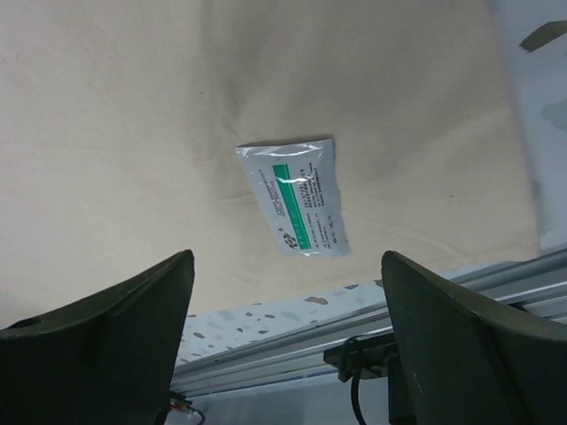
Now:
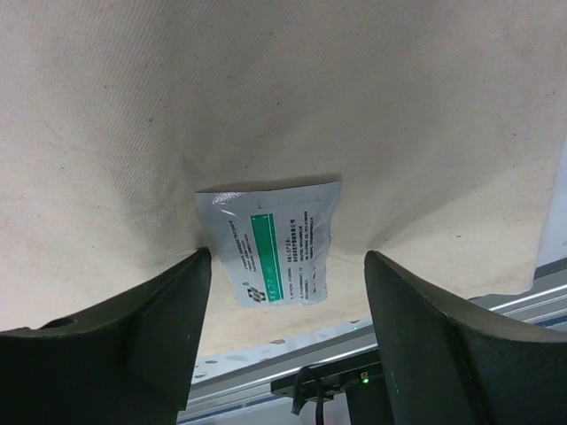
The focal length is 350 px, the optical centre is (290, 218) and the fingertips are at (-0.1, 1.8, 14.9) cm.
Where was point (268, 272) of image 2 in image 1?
[293, 217]
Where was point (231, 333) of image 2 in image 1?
[278, 281]
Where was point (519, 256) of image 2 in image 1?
[518, 221]
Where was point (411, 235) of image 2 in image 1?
[407, 192]
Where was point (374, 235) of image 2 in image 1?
[375, 190]
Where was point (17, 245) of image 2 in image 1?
[136, 184]
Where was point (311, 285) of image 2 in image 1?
[330, 233]
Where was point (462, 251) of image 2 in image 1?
[461, 212]
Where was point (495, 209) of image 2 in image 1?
[476, 168]
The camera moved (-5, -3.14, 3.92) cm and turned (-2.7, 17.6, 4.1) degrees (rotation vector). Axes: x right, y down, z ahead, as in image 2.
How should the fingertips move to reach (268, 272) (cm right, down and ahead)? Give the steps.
Same point in image 1: (293, 217)
Lens distortion: small
With the camera's turn undone = (293, 217) rotated by (2.7, -17.6, -4.1) degrees = (182, 204)
Disparity in x = 182 - 268 = -86 px
Pixels from centre = 182 - 290 = -108 px
Depth = (focal length × move right - pixels from centre × move ahead) / disparity = (350 × (-5) - (-108) × 3.92) / (-86) = (-1750 - (-423.36)) / (-86) = -1326.64 / (-86) = 15.4 cm
Right of the camera = (x - centre x) × depth / focal length = (268 - 290) × 15.4 / 350 = -1.0 cm
Down from the camera = (y - centre y) × depth / focal length = (272 - 218) × 15.4 / 350 = 2.4 cm
Offset = (right, down, depth) - fingertips = (-1.0, 2.4, 15.4) - (-0.1, 1.8, 14.9) = (-0.9, 0.6, 0.5) cm
Between the fingers? yes
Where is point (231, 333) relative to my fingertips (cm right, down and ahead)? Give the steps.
Same point in image 1: (278, 281)
Lens distortion: small
With the camera's turn undone = (278, 281) rotated by (2.7, -17.6, -4.1) degrees = (171, 272)
Disparity in y = 272 - 333 = -61 px
Pixels from centre = 272 - 218 = 54 px
Depth = (focal length × move down - pixels from centre × move ahead) / disparity = (350 × (-3.14) - 54 × 3.92) / (-61) = (-1099 - 211.68) / (-61) = -1310.68 / (-61) = 21.5 cm
Right of the camera = (x - centre x) × depth / focal length = (231 - 290) × 21.5 / 350 = -3.6 cm
Down from the camera = (y - centre y) × depth / focal length = (333 - 218) × 21.5 / 350 = 7.1 cm
Offset = (right, down, depth) - fingertips = (-3.6, 7.1, 21.5) - (-0.1, 1.8, 14.9) = (-3.5, 5.3, 6.6) cm
Between the fingers? no
